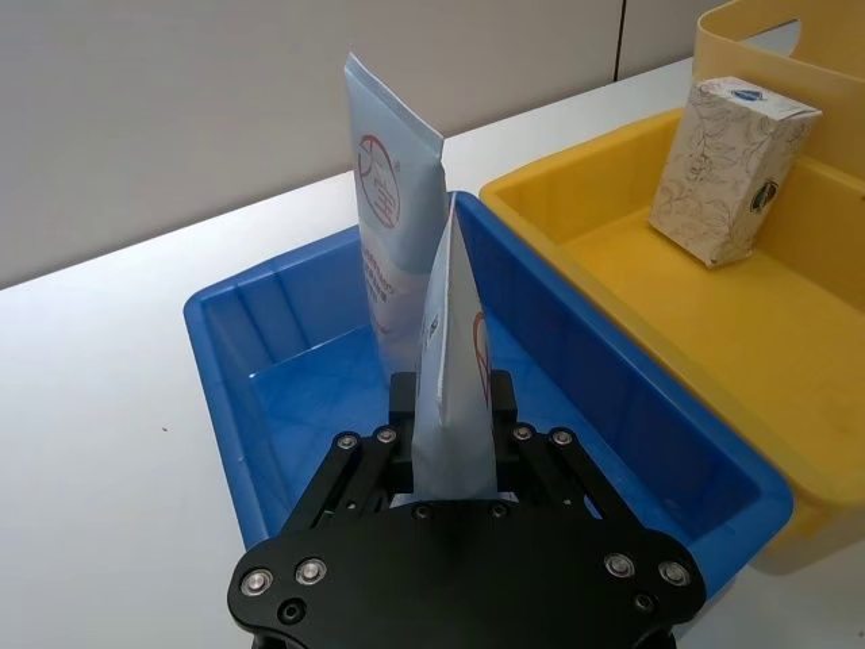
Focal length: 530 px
Edge to edge, the beige carton spans 2.7 inches.
Of the two, the beige carton and the red round logo located at <376, 175>, the one nearest the camera is the red round logo.
